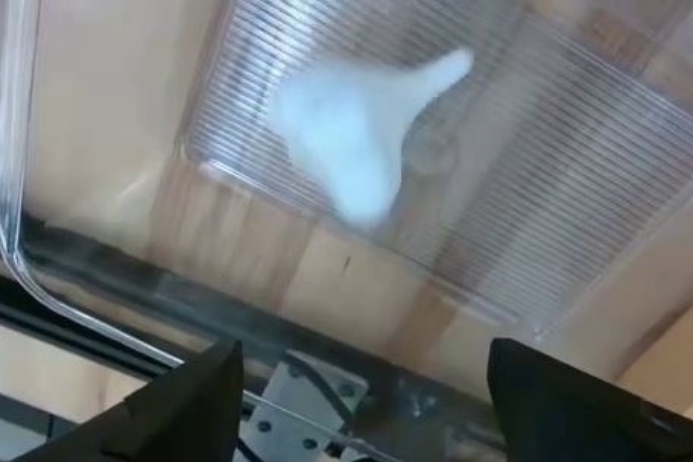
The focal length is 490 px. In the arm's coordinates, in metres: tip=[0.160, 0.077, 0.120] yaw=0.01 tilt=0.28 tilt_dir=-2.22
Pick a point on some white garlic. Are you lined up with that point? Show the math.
White garlic: pixel (354, 119)
Where the gripper would land: (396, 164)
Error right in the picture ~ -0.019 m
Error up in the picture ~ 0.019 m
Picture right, in the arm's axes = (cos(yaw), sin(yaw)) = (cos(0.01), sin(0.01)) = (1.000, 0.010)
Picture up, in the arm's axes = (-sin(yaw), cos(yaw)) = (-0.010, 1.000)
Move = error right * picture right + error up * picture up = -0.019 * (1.000, 0.010) + 0.019 * (-0.010, 1.000) = (-0.019, 0.019) m
Target = tip + move = (0.160, 0.077) + (-0.019, 0.019) = (0.141, 0.096) m
Distance to move = sqrt((-0.019)**2 + 0.019**2) = 0.027 m
Lined up (within 0.02 m)? 0.027 >= 0.02, so no
